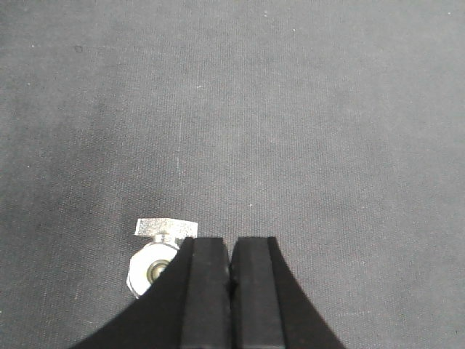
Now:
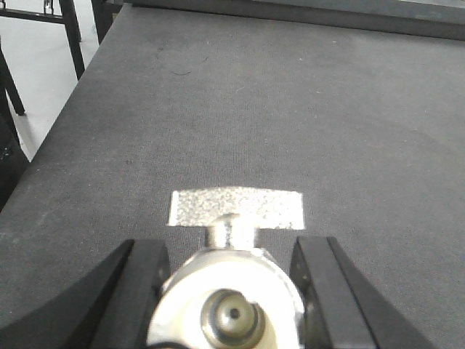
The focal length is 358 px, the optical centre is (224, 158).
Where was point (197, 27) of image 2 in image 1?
out of view
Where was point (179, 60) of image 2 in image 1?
out of view
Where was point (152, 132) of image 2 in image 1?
out of view
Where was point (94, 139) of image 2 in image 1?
[27, 12]
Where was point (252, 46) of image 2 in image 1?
out of view
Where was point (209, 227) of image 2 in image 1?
moved
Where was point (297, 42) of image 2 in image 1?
out of view
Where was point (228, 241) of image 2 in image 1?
moved
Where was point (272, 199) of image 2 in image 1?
moved
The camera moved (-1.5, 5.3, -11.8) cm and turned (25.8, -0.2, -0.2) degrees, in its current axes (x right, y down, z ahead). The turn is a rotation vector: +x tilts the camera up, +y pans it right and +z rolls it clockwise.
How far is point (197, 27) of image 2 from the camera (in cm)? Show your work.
In image 1: out of view, so can't triangulate
Estimated depth ≈ 80.5 cm
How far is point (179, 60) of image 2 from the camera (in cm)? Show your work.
In image 1: out of view, so can't triangulate
Estimated depth ≈ 70.7 cm
